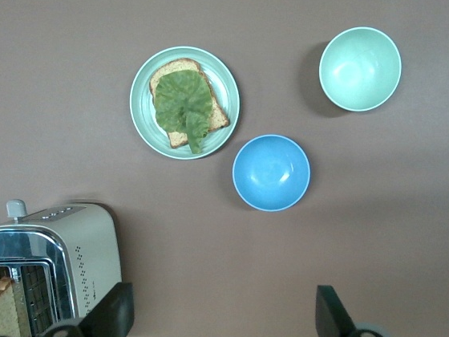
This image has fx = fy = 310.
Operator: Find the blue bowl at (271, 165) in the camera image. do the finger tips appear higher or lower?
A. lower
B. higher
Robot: A.
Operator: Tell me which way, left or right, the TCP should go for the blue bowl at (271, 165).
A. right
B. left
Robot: A.
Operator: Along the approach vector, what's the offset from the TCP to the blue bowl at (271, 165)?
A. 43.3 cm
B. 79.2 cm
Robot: A.
